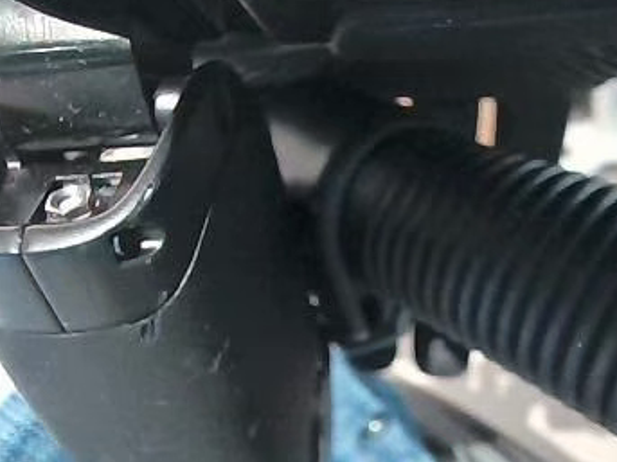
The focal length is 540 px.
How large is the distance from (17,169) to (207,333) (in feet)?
0.09

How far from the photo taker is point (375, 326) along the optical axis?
81mm

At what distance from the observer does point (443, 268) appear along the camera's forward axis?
0.07m

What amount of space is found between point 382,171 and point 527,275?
0.03 metres

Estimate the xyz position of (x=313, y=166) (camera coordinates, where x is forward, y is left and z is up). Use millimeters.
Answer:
(76, -1, 9)

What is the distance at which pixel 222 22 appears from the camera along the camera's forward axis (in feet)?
0.22

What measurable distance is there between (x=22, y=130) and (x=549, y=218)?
0.06 meters

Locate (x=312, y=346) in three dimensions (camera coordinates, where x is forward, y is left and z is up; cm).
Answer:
(7.9, -0.1, -1.7)

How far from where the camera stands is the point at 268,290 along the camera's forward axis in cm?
6.8

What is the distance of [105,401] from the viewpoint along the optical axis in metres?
0.07

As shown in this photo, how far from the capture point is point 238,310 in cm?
6.5

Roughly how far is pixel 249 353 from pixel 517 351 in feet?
0.11

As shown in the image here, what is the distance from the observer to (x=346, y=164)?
7.5 centimetres

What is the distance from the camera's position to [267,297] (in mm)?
68

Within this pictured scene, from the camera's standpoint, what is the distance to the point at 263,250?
0.221ft

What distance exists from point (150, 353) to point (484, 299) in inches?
1.53

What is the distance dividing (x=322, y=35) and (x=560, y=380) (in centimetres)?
4.7

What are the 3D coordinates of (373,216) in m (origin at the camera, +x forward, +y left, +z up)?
(0.073, -0.009, 0.002)
